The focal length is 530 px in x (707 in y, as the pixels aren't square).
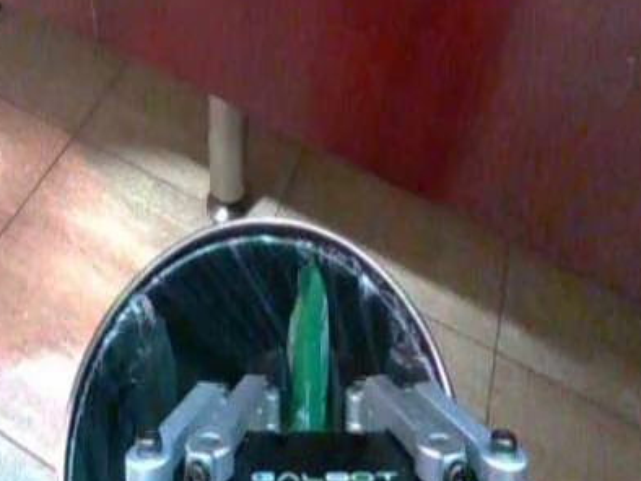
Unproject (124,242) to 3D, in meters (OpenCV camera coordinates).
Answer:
(-0.251, 0.002, 0.657)

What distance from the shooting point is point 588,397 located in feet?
2.112

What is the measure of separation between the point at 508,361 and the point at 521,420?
0.171 ft

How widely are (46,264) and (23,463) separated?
0.596 feet

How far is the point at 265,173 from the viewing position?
2.382ft

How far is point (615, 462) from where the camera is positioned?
24.12 inches

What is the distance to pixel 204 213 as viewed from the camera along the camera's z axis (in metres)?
0.693

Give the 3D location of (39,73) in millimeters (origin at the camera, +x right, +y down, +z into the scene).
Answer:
(-429, -190, 764)

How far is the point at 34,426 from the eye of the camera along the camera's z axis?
54.7 centimetres

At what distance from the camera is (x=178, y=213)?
68.5 centimetres

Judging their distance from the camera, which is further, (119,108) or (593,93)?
(119,108)

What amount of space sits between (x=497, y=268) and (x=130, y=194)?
0.485 meters

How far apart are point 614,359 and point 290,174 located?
436 millimetres

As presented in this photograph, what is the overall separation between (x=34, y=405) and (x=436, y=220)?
52.1 cm

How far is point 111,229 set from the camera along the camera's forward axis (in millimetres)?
662

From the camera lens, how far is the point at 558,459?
0.607 meters

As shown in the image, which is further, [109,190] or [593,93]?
[109,190]

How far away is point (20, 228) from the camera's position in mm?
646

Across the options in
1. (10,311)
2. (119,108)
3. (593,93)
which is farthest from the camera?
(119,108)

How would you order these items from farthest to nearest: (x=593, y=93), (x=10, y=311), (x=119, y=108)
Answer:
(x=119, y=108) → (x=10, y=311) → (x=593, y=93)

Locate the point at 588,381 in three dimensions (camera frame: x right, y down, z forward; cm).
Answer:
(31.0, 12.2, 65.2)

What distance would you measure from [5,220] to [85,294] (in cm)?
14.3
